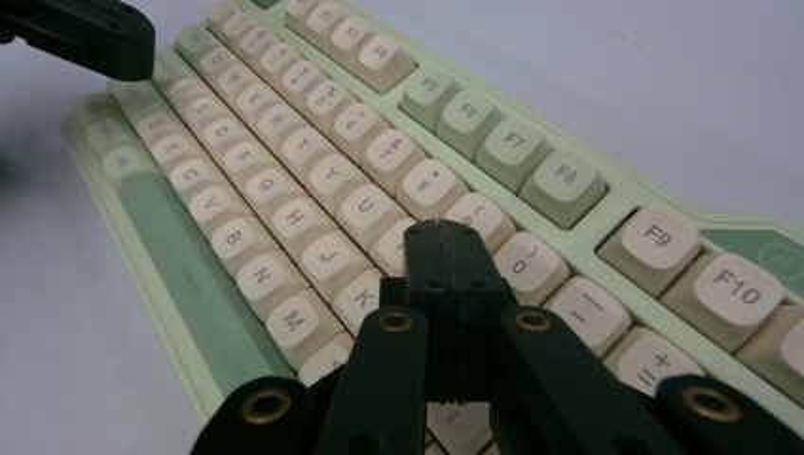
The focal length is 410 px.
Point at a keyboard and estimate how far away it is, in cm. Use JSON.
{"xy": [306, 137], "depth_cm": 15.0}
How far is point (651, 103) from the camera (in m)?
0.172
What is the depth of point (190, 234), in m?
0.142
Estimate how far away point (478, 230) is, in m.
0.115
